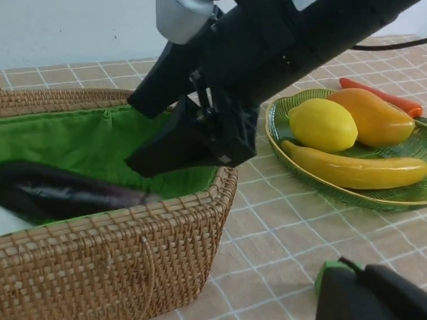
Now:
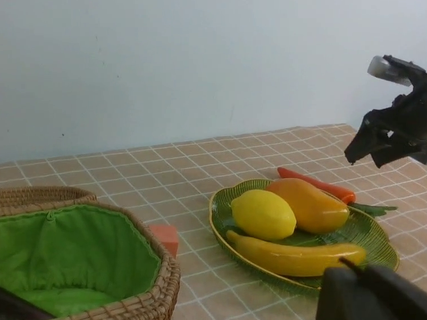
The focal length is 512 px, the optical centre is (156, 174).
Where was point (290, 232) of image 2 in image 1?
[350, 144]
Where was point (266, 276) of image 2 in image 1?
[322, 187]
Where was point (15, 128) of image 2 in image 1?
[67, 28]
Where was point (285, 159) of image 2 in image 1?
[348, 70]
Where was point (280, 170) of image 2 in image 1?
[342, 81]
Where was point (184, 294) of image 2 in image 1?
[237, 201]
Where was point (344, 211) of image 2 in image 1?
[410, 124]
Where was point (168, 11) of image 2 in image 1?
out of view
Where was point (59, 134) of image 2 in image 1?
[111, 37]
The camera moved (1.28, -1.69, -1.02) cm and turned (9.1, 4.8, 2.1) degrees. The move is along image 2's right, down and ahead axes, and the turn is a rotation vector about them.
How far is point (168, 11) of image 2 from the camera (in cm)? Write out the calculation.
Match in image 1: out of view, so can't triangulate
Depth ≈ 77.7 cm
